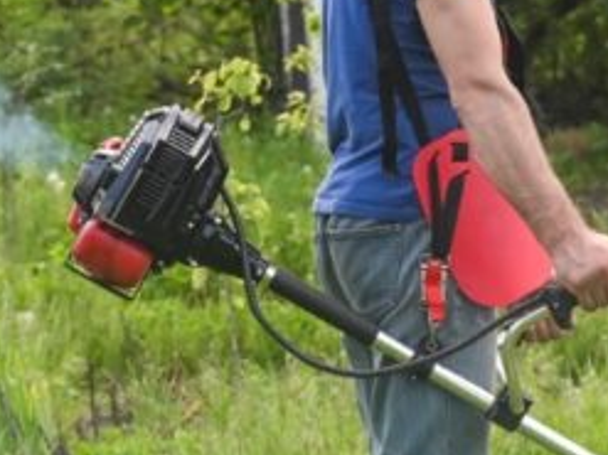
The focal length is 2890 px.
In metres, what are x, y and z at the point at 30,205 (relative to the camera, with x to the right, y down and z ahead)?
(-0.99, -0.08, 10.56)

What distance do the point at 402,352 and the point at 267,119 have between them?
9.76 meters

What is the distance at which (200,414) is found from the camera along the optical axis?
301 inches

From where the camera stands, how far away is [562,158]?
1548 centimetres

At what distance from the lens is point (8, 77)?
15.9m

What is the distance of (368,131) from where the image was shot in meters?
4.59

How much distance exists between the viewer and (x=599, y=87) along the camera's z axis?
55.5 feet

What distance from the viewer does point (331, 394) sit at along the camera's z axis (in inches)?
287

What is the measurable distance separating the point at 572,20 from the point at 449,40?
12.5 m

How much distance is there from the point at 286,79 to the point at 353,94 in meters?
10.4

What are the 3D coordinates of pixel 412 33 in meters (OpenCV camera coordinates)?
(0.17, -0.30, 4.53)

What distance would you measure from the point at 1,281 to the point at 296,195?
216 cm

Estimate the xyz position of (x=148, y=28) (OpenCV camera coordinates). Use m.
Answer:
(-0.92, -1.18, 17.21)

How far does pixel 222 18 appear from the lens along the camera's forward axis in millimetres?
17537

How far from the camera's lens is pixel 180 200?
14.6 ft

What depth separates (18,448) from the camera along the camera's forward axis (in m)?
6.96

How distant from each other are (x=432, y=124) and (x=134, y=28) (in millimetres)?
12672
